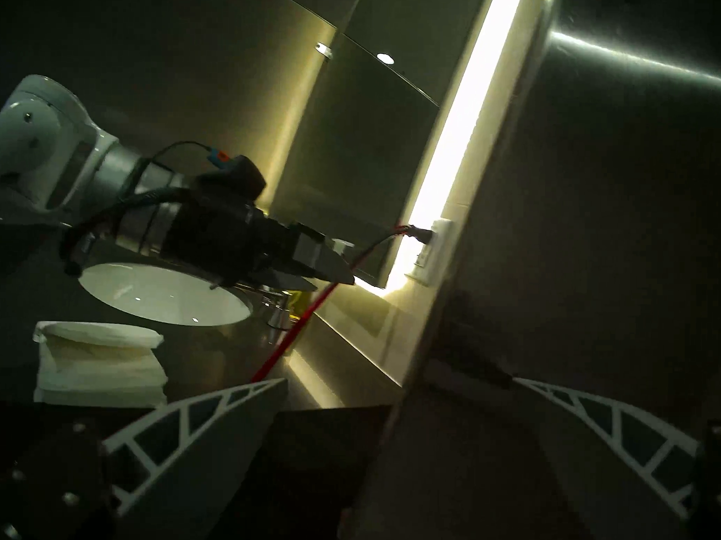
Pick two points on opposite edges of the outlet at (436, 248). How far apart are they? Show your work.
True size ~ 11.8 cm
Opposite edges: (421, 283), (450, 220)
Size in the image = sqrt((450 - 421)**2 + (283 - 220)**2) = 69 px
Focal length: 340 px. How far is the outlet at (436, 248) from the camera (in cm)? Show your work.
Distance from the camera = focal length * true size / size in the image = 340 * 11.8 / 69 = 58.1 cm
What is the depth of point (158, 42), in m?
0.80
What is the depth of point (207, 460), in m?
0.07
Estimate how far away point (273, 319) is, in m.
0.67
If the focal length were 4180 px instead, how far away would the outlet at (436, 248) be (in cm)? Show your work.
Distance from the camera = focal length * true size / size in the image = 4180 * 11.8 / 69 = 714.8 cm
